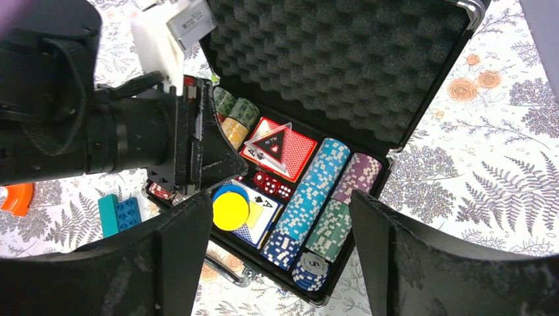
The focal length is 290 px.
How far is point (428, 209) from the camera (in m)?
0.369
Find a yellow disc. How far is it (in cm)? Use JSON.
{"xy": [231, 212], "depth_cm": 37.2}
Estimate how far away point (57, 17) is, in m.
0.131
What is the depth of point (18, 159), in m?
0.161
